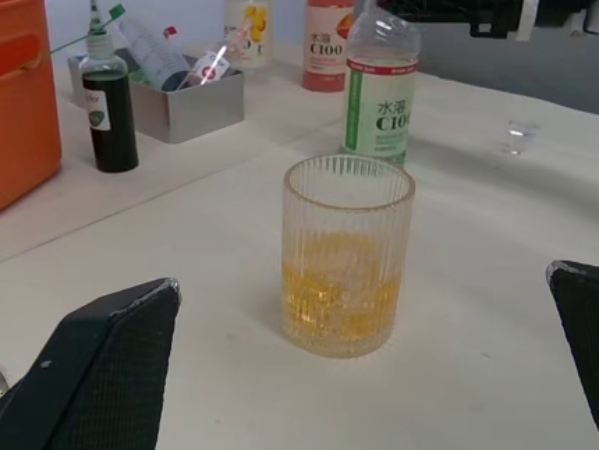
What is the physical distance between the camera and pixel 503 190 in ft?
1.599

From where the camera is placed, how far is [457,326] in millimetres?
326

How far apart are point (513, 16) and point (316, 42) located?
324 mm

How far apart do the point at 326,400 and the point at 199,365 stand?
7.1 centimetres

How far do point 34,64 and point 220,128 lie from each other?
0.208 meters

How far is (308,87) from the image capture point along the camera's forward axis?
0.725m

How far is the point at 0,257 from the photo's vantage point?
38.0 cm

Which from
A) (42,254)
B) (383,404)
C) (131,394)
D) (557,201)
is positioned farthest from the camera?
(557,201)

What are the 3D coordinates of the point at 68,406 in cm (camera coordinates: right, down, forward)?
(-2.6, 2.0, 6.2)

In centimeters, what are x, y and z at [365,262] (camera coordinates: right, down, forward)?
(3.3, 1.9, 27.2)

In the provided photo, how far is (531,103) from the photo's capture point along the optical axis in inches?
27.78

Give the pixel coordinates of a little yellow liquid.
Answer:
(344,303)

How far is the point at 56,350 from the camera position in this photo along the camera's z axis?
7.0cm

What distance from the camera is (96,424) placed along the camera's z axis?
0.067 meters

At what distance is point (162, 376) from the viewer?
8.9 centimetres

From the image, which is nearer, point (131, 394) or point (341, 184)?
point (131, 394)

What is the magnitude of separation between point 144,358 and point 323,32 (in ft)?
2.170

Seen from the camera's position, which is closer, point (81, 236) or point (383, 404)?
point (383, 404)
